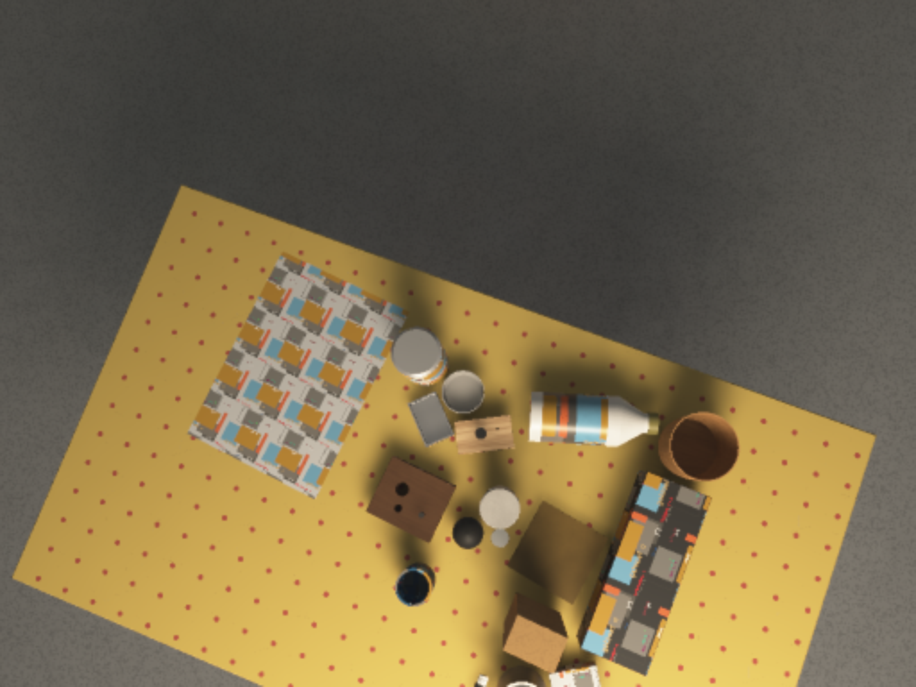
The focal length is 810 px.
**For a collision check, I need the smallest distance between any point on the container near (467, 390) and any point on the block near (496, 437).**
1.0 cm

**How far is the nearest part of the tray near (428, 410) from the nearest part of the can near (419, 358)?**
1.2 cm

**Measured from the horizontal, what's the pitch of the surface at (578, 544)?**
0°

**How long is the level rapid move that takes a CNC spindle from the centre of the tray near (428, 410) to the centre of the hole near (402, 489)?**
10.3 cm

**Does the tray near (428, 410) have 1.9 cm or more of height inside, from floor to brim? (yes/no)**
no

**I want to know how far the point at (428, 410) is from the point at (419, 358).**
13.4 cm

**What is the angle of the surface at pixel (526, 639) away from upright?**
90°

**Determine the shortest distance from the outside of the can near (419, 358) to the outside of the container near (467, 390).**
0.8 cm

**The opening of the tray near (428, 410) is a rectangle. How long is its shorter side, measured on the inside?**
3.9 cm

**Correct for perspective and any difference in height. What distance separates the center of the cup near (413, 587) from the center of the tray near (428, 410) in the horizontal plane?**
22.0 cm

